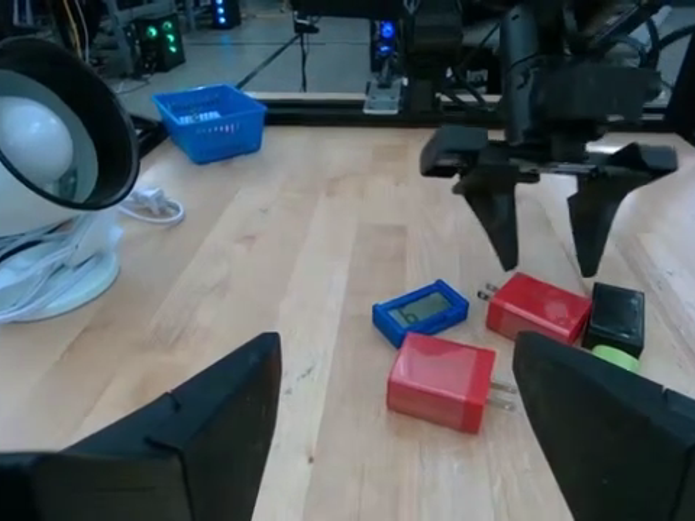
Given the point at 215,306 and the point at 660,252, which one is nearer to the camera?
the point at 215,306

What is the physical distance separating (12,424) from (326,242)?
262 millimetres

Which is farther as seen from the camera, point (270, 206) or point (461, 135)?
point (270, 206)

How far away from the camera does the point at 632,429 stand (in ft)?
0.22

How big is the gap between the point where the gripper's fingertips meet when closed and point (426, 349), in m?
0.18

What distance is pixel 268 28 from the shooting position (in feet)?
16.35

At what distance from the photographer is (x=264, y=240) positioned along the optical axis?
43.6 centimetres

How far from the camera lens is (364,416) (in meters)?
0.27

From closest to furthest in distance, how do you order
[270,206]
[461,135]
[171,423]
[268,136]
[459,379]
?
[171,423] < [459,379] < [461,135] < [270,206] < [268,136]

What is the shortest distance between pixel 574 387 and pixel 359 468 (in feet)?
0.62

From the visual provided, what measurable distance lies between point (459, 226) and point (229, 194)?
0.25 m

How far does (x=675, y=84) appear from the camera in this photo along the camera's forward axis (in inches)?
24.35

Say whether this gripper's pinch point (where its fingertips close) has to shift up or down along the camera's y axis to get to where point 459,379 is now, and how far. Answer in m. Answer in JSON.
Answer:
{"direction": "down", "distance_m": 0.046}

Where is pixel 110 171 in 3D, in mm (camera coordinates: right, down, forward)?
(-174, -65, 346)

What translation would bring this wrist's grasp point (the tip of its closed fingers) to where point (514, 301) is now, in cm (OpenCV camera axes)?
(10.1, 0.7, 20.4)

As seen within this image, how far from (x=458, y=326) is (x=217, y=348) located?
16.9 cm

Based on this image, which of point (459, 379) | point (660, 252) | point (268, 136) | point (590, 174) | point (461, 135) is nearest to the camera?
point (459, 379)

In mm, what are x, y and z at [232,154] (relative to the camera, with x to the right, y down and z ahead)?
(-147, -136, 602)

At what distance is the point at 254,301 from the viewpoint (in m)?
0.36

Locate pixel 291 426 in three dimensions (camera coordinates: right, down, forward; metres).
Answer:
(-0.032, 0.095, 0.268)

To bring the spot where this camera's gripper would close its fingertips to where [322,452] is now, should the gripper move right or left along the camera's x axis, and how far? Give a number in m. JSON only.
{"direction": "left", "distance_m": 0.025}

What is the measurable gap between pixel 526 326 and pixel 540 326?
0.01 meters

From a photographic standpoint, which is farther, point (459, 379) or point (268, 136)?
point (268, 136)

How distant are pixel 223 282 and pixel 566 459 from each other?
1.088 feet

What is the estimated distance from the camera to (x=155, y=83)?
13.643 ft

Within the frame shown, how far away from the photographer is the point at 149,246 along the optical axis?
43.4cm

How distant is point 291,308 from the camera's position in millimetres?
354
